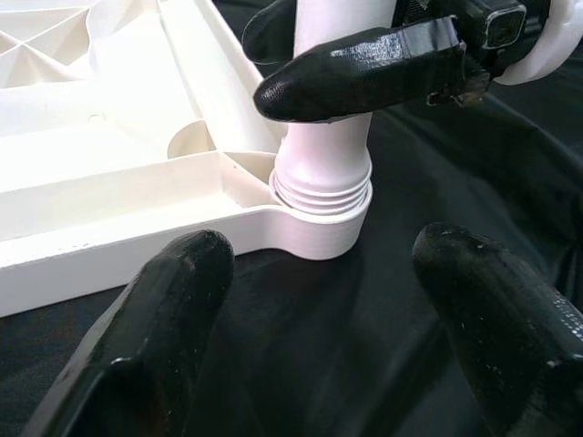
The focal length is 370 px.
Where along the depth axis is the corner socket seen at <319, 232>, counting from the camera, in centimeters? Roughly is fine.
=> 17 centimeters
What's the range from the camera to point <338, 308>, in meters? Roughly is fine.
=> 0.18 meters
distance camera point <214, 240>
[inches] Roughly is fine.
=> 4 inches
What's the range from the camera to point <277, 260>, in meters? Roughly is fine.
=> 0.19 meters
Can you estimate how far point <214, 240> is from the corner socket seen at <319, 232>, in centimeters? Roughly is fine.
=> 9 centimeters
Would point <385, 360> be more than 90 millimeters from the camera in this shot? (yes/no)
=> yes
